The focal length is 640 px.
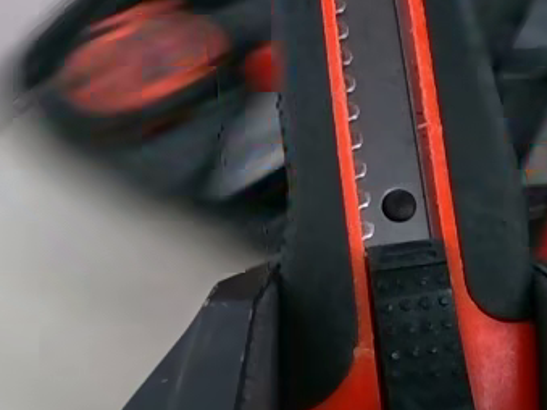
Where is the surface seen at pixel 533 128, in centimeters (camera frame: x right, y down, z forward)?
(8.9, -2.7, 21.2)

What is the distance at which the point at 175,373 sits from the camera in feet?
0.231

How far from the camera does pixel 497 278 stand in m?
0.088

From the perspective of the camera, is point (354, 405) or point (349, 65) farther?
point (349, 65)

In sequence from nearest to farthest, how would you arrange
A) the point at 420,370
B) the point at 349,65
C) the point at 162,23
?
the point at 420,370 → the point at 349,65 → the point at 162,23

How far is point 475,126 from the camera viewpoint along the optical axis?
100 mm

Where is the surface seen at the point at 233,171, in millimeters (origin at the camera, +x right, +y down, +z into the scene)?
(-13, -11, 216)

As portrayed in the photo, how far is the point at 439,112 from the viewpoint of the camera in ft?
0.334

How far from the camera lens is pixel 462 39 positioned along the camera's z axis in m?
0.107

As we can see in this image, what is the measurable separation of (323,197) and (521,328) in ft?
0.117

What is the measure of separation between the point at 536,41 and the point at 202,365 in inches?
8.33

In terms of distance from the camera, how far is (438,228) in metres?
0.093

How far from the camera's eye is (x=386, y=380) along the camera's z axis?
0.084 m

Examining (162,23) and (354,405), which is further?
(162,23)

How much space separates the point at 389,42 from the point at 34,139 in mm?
176

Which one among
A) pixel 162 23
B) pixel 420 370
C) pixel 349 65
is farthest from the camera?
pixel 162 23

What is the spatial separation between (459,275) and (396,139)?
0.96 inches

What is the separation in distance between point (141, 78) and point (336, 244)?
0.560 feet

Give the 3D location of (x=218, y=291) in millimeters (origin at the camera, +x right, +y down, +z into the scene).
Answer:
(-7, 12, 87)

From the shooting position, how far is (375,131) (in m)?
0.102

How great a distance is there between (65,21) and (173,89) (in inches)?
2.86

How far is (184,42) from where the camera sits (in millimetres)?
254
